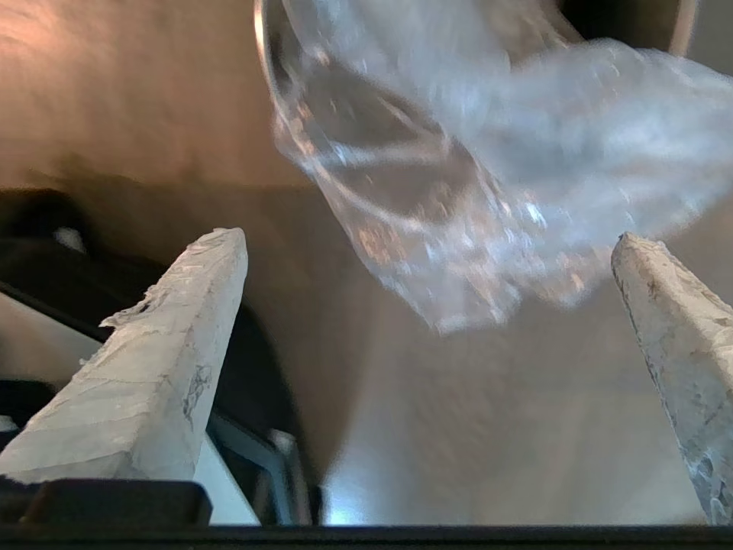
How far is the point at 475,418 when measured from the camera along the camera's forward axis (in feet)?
2.465

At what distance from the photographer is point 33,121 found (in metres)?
0.587

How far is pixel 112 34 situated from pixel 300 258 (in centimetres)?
31.9

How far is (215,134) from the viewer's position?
1.894ft

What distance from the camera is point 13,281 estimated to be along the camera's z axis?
15.60 inches

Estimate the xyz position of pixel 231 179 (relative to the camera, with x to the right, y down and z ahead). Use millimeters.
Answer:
(-162, -115, 603)

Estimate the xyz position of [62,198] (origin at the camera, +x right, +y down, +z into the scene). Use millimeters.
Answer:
(-368, -92, 613)

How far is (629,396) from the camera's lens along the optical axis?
2.289ft

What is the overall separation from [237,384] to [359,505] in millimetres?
481

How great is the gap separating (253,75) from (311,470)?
2.070 feet

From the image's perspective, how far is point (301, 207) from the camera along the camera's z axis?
612mm

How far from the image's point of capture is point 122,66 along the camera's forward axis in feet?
1.803

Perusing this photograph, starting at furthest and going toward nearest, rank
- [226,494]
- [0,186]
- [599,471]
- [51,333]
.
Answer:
[599,471], [0,186], [226,494], [51,333]

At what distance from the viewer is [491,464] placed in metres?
0.806

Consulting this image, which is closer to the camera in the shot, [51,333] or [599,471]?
[51,333]

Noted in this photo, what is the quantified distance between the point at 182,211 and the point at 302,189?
15.9 centimetres

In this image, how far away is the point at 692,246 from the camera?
1.916 ft

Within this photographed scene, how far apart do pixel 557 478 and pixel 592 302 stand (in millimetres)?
357

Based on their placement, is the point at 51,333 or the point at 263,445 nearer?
the point at 51,333

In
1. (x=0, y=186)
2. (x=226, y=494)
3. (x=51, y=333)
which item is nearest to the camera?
(x=51, y=333)

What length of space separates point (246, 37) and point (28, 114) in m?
0.277

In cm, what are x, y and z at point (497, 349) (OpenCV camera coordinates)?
(18.3, 10.4, 67.9)

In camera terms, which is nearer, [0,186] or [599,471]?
[0,186]
